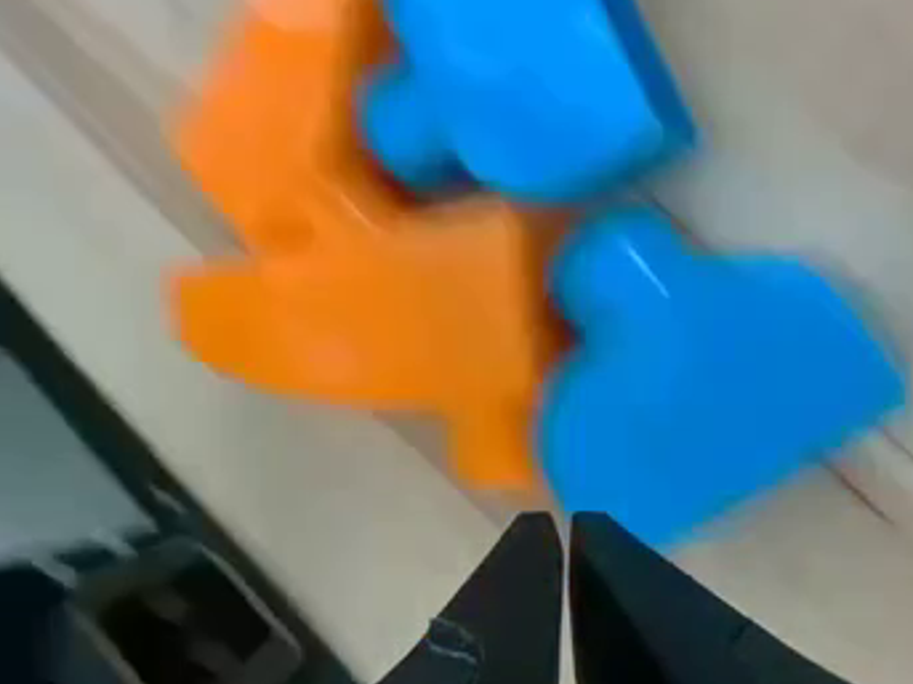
Input: Relative to the orange block at (379, 312), tell me if the blue block at (728, 373) is right or left in the image.
Output: right
Input: Is the blue block at (728, 373) too wide to fit between gripper fingers that open to 5 inches? Write 1 for yes and 0 for no.
Output: 0
